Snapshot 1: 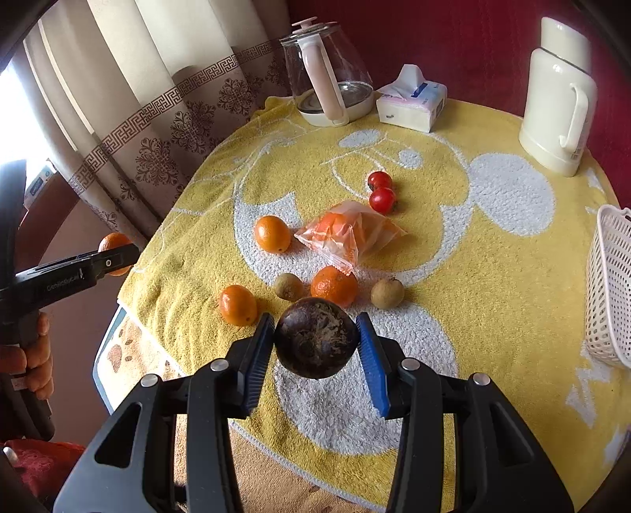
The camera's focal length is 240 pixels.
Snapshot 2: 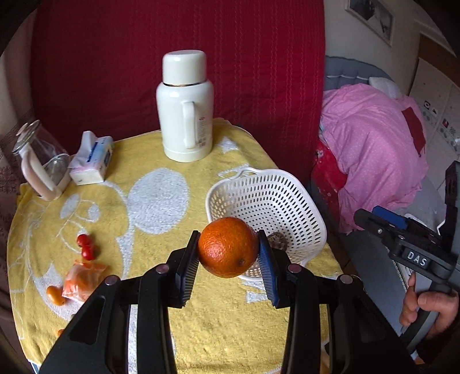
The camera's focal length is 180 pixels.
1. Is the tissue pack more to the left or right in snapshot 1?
Right
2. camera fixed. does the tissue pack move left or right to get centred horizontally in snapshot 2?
Right
